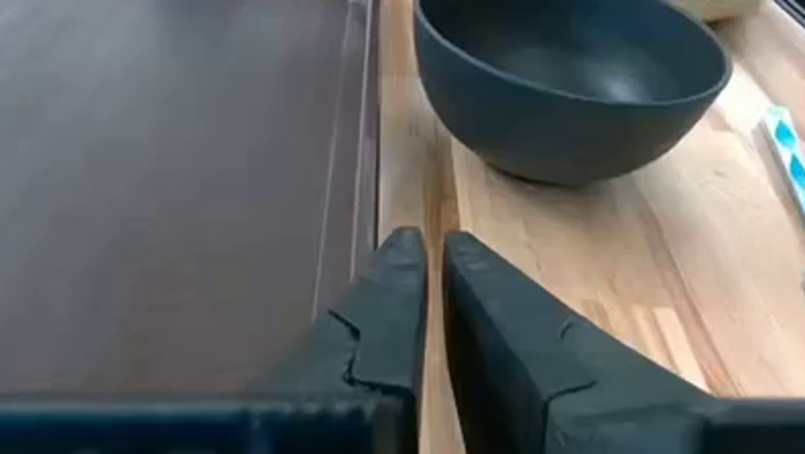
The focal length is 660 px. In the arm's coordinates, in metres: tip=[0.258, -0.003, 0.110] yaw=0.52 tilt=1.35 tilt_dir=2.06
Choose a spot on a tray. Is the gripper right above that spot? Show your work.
Tray: at (53, 96)
Spot straight below the gripper: below the picture
Gap right in the picture ≈ -0.170 m
Gap up in the picture ≈ 0.217 m
Picture right, in the arm's axes = (cos(yaw), sin(yaw)) = (cos(0.52), sin(0.52)) = (0.868, 0.497)
Picture up, in the arm's axes = (-sin(yaw), cos(yaw)) = (-0.497, 0.868)
Move = gap right · picture right + gap up · picture up = -0.170 · (0.868, 0.497) + 0.217 · (-0.497, 0.868) = (-0.255, 0.104) m
Goal = tip + move = (0.258, -0.003) + (-0.255, 0.104) = (0.003, 0.101) m
Distance to move = √((-0.255)² + 0.104²) = 0.275 m
Lined up (within 0.02 m)? 0.275 ≥ 0.02, so no
